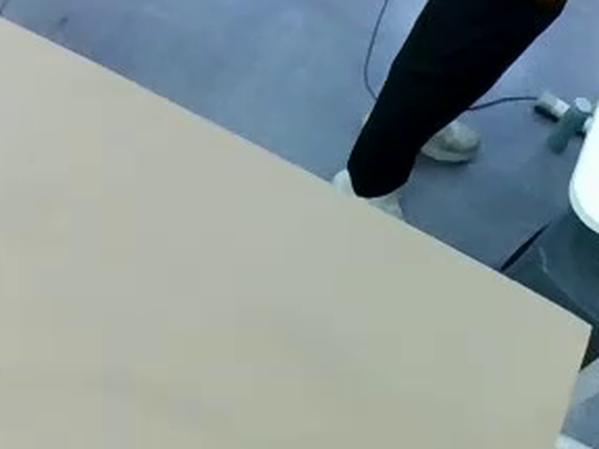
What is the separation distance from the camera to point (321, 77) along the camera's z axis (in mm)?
2050

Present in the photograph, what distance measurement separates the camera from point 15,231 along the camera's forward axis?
71.9 centimetres

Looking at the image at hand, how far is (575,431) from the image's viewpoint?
164.0cm

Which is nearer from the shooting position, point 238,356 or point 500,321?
point 238,356

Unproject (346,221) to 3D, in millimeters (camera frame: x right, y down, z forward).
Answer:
(48, -4, 785)

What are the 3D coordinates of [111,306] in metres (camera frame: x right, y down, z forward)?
(-0.179, 0.074, 0.696)

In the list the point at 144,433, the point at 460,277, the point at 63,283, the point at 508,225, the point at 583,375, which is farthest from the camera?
the point at 508,225

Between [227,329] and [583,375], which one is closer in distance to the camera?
[227,329]

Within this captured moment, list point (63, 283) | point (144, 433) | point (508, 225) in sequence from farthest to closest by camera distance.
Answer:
point (508, 225) → point (63, 283) → point (144, 433)

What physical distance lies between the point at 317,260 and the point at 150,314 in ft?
0.574

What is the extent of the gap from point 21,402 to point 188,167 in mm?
295

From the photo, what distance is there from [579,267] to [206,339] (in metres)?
0.894

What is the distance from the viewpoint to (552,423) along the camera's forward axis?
2.309 ft

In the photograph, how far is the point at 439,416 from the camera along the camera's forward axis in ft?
2.266

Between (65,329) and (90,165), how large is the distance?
0.183 metres

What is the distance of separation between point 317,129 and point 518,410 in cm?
133.7

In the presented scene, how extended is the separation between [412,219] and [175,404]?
4.207 ft

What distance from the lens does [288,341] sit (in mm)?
706

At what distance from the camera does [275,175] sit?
0.799m

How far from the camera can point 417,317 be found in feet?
2.431

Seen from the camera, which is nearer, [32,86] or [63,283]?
[63,283]

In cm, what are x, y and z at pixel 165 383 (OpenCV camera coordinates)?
(-12.4, 14.1, 66.7)

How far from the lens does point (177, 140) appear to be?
80.3cm
